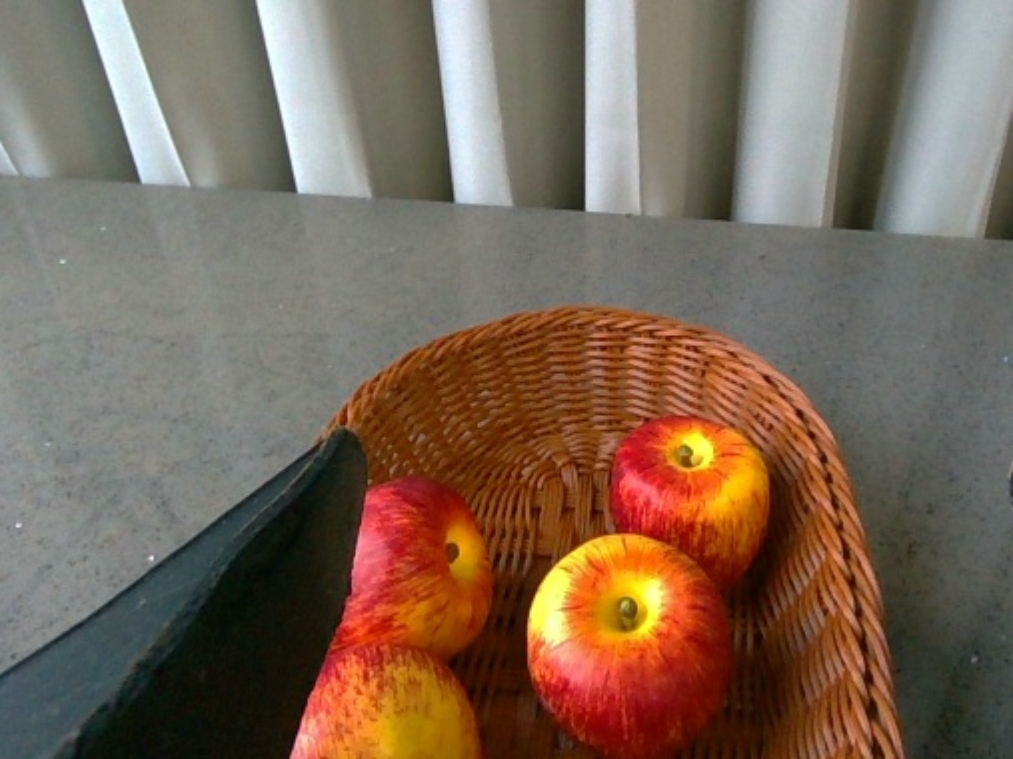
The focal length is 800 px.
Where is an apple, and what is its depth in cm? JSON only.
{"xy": [630, 640], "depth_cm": 26.3}
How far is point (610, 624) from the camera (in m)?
0.269
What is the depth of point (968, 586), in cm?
37.0
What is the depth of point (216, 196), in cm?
73.5
